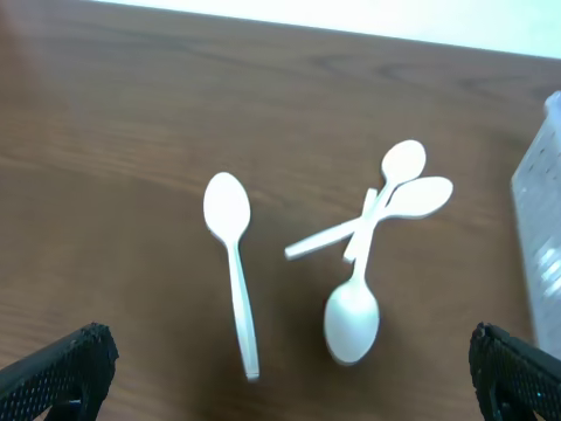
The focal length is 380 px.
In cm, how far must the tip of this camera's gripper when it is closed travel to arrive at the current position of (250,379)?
16.5

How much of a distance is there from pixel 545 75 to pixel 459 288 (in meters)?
0.39

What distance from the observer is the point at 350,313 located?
0.868 feet

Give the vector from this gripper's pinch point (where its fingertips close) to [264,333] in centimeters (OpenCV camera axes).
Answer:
(-1.2, 5.1, 16.6)

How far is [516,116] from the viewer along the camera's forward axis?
438 millimetres

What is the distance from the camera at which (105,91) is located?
430mm

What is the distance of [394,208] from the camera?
0.33 metres

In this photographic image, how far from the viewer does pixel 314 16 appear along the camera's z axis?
550 millimetres

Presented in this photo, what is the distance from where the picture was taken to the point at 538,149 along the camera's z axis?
32.0 cm

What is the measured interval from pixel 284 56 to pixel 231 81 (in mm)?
89

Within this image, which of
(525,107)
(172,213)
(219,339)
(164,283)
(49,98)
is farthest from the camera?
(525,107)

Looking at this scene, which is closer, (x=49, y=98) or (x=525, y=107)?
(x=49, y=98)

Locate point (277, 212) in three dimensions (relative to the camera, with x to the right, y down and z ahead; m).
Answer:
(-0.002, 0.002, 0.330)

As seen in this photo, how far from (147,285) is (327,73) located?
1.116 ft

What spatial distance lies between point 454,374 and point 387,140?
236 millimetres

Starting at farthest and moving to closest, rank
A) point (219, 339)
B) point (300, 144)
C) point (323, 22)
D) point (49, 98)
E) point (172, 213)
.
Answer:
point (323, 22) > point (49, 98) > point (300, 144) > point (172, 213) > point (219, 339)

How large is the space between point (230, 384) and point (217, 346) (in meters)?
0.03

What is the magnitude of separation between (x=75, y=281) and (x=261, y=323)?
0.14m

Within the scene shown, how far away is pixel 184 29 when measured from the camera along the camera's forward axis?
0.53 meters

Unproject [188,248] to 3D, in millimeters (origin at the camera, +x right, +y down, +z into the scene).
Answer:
(-73, 30, 302)

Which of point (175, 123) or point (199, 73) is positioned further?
point (199, 73)

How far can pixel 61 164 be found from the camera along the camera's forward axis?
356 mm

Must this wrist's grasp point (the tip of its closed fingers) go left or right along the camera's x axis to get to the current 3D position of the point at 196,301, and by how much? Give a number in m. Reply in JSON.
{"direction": "left", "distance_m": 0.061}

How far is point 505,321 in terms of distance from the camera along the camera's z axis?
0.27 metres

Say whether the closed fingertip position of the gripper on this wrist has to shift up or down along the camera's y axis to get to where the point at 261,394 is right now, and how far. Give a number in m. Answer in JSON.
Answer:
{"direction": "down", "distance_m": 0.081}

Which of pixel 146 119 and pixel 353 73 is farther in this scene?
pixel 353 73

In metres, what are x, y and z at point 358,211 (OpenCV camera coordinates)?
(0.069, 0.001, 0.335)
